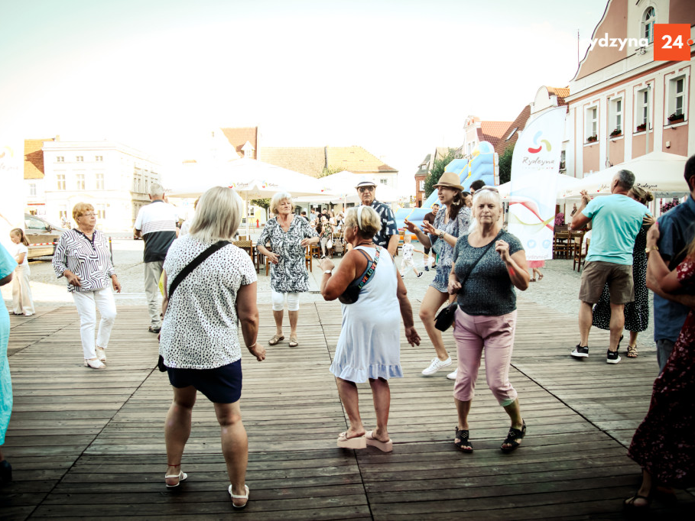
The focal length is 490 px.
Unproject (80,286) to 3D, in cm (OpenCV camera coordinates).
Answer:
(-269, 27, 490)

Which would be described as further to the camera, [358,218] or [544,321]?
[544,321]

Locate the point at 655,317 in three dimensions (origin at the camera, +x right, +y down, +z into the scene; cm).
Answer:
(180, 33, 289)

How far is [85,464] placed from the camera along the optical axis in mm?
3062

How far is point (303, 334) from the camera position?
21.5 feet

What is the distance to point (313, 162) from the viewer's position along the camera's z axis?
2554 inches

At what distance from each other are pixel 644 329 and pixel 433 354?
223 centimetres

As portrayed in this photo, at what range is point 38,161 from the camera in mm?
59061

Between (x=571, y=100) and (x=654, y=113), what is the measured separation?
6.07 m

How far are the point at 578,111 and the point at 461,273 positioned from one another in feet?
75.7

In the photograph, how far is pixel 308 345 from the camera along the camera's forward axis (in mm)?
5979

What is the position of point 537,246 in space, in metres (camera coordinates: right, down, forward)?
(2.84, -0.21, 7.40)

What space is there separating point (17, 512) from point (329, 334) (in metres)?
4.26

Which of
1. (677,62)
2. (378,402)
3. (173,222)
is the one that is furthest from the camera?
(677,62)

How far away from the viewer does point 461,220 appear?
474cm

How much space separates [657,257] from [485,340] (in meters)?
1.14

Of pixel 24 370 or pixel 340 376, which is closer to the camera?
pixel 340 376

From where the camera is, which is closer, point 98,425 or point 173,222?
point 98,425

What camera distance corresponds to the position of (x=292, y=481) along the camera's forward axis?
9.42 ft

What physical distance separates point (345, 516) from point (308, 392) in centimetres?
190

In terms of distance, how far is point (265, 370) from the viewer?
5.04m

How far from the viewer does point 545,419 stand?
12.3 ft

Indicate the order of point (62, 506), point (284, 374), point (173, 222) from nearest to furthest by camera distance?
point (62, 506) → point (284, 374) → point (173, 222)
